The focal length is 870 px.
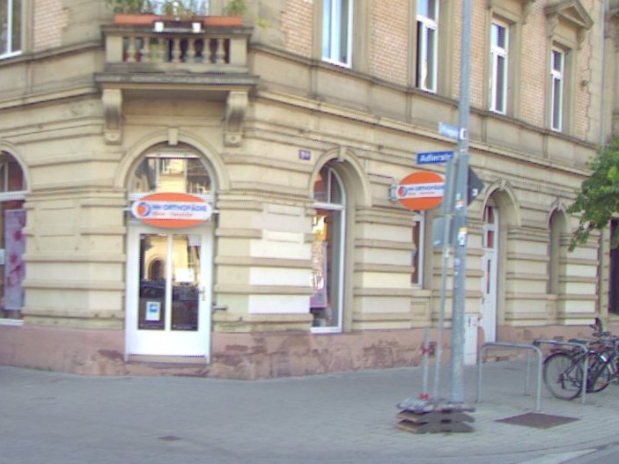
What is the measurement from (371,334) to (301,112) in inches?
165

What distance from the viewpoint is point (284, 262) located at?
14928 mm

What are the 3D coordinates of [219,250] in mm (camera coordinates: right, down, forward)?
(-1468, 287, 14297)

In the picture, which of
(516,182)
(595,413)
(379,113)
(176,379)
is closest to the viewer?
(595,413)

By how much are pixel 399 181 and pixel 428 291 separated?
262 centimetres

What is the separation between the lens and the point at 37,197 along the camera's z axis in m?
14.5

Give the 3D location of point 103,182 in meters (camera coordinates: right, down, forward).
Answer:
(-3.30, -0.79, 13.87)

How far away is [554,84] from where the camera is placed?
2355 cm

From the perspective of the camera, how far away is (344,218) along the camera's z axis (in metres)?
17.0

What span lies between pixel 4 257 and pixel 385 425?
8.82 metres

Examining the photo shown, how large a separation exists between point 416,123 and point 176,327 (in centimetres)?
642

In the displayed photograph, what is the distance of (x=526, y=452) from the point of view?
9.08 meters

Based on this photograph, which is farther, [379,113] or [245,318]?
[379,113]

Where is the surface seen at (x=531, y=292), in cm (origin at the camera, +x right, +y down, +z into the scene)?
(499, 139, 2177)

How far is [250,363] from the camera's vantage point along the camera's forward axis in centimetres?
1412

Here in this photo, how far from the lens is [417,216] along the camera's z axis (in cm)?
1935

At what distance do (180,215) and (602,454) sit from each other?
7.13m

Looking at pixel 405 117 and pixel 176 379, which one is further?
pixel 405 117

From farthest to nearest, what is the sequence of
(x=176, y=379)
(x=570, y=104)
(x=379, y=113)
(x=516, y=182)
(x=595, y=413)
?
(x=570, y=104)
(x=516, y=182)
(x=379, y=113)
(x=176, y=379)
(x=595, y=413)

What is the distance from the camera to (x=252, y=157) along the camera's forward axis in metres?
14.4

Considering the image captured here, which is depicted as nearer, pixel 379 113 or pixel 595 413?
pixel 595 413

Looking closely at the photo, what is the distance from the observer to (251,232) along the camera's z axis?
47.0 ft

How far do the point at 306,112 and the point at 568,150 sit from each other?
1013 cm
